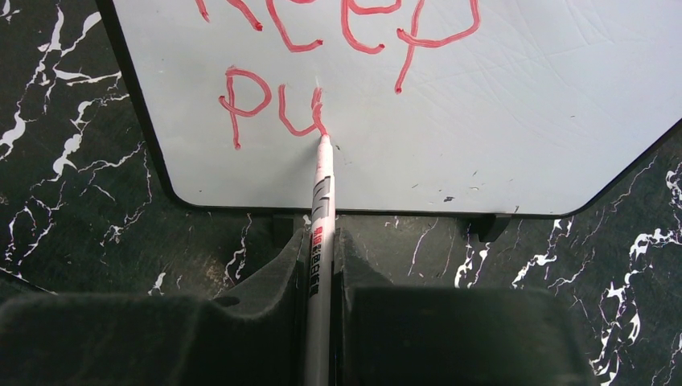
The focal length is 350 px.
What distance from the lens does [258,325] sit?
0.051 meters

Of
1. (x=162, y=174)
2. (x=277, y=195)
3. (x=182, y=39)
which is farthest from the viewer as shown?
(x=277, y=195)

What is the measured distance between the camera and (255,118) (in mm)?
173

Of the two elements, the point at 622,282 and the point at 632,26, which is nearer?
the point at 632,26

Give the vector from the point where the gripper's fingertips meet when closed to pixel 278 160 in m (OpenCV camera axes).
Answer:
(-0.028, -0.038, 0.047)

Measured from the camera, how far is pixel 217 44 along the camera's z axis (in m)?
0.142

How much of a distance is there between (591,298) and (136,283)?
0.371 m

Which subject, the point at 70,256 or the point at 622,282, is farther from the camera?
the point at 622,282

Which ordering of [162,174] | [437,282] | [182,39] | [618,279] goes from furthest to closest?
1. [618,279]
2. [437,282]
3. [162,174]
4. [182,39]

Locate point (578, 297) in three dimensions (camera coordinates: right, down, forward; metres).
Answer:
(0.209, 0.089, 0.304)

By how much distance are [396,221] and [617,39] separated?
0.170 meters

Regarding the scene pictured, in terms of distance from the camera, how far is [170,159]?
0.189m

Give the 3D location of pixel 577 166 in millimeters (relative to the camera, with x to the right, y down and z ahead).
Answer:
(152, -20, 222)

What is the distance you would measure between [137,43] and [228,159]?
71mm

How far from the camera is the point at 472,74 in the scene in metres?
0.164

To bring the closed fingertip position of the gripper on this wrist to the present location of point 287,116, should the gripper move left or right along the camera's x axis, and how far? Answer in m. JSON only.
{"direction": "left", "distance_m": 0.019}

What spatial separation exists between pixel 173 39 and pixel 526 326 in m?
0.156

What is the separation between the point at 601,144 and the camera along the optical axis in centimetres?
20.8

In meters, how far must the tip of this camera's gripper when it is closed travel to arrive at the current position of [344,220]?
0.118

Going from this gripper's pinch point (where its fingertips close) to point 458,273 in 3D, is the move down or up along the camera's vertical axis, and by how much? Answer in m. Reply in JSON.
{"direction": "down", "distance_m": 0.044}

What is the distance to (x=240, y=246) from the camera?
250mm

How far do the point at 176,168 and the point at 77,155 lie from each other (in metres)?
0.093

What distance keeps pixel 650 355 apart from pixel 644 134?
0.783 ft

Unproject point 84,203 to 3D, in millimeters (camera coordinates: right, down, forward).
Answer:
(-173, 5, 231)

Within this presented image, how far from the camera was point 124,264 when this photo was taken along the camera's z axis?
9.25 inches

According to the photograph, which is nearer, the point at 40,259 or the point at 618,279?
the point at 40,259

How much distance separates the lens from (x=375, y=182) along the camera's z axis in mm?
219
